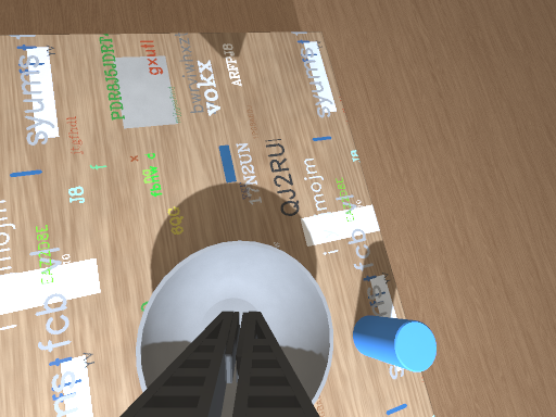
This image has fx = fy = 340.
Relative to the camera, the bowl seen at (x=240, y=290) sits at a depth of 0.3 m.
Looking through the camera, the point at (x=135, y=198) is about 0.3 m away.
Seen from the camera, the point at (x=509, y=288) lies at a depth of 1.3 m.
